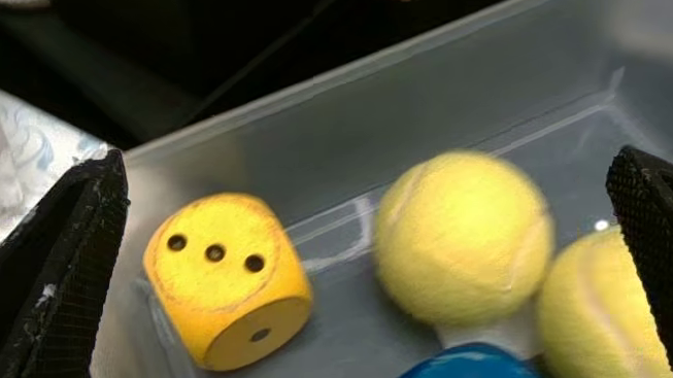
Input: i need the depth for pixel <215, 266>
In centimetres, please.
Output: 26.4 cm
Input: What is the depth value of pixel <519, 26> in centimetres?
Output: 30.0 cm
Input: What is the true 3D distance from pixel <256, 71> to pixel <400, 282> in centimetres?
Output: 14.8 cm
